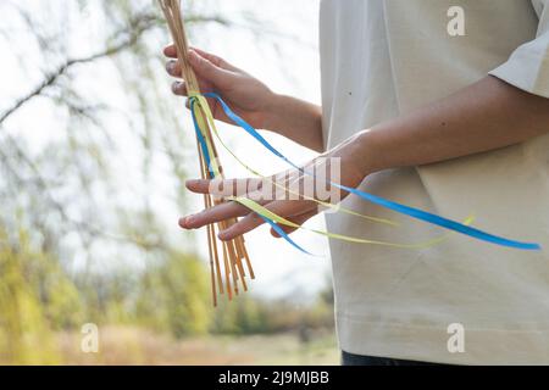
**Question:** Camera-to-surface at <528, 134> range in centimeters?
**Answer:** About 98.7 cm

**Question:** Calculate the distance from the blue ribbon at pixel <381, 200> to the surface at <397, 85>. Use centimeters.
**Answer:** About 12.3 cm

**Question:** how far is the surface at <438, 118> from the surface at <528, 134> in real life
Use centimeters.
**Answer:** About 8.4 cm

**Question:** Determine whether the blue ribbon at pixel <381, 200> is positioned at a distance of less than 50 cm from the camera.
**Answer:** No

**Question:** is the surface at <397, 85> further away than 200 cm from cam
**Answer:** No

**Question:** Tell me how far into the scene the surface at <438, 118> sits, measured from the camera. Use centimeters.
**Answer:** About 99.9 cm

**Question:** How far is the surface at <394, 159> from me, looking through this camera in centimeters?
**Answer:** About 101.8 cm

